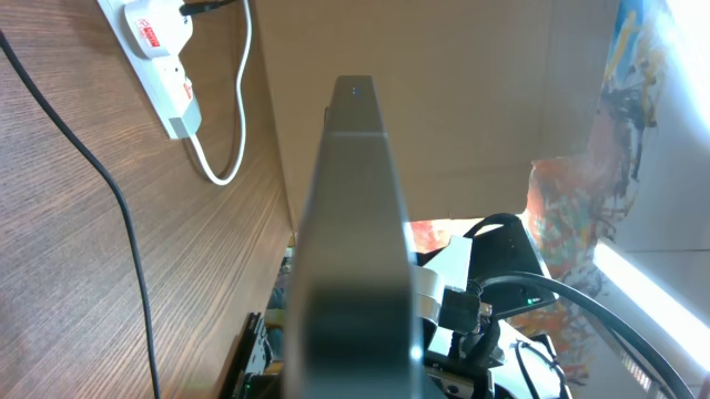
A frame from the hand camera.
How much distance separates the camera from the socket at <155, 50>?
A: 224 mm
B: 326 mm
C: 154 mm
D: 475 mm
B
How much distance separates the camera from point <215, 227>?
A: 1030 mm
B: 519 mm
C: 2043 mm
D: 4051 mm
B
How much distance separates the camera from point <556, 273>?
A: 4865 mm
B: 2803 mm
B
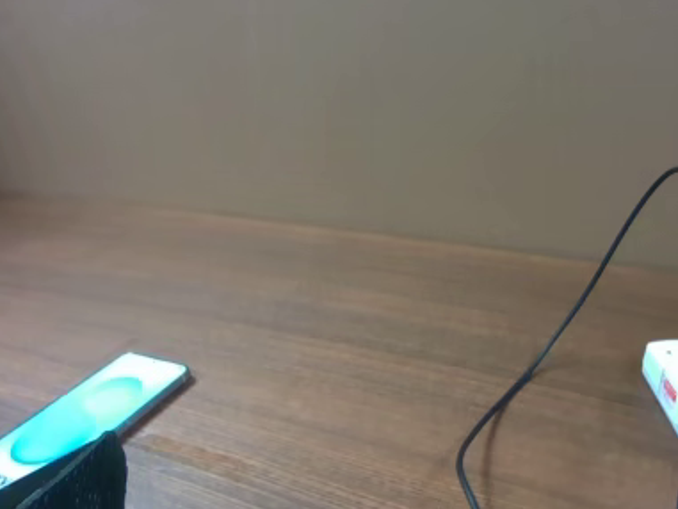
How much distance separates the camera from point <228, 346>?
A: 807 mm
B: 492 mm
B
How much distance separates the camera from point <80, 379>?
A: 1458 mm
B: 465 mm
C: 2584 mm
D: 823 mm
B
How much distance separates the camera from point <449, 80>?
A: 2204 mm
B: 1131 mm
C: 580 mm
C
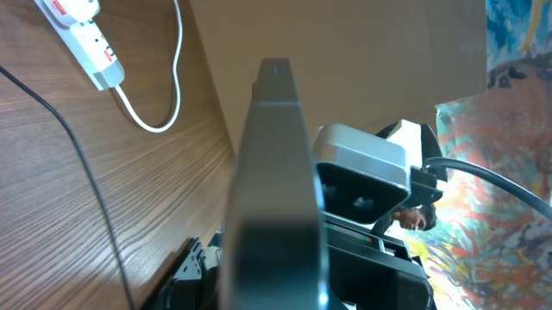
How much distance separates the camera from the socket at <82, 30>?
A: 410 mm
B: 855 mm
A
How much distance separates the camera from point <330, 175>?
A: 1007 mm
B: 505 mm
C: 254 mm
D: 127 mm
D
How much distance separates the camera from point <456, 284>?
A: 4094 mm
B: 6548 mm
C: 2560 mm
C
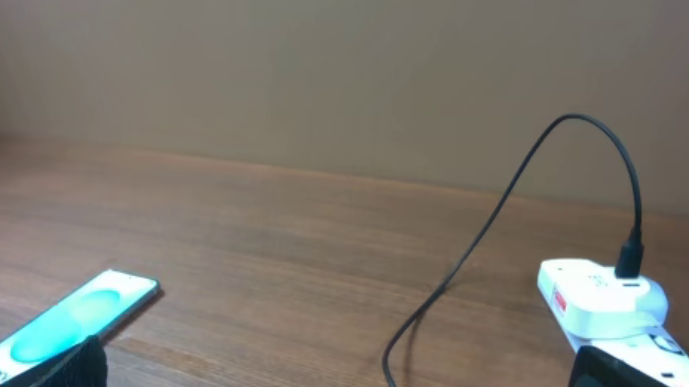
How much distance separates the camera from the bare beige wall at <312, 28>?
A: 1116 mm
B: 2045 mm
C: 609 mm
C
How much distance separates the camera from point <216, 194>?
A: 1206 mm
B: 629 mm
B
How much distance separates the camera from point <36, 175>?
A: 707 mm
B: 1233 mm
A
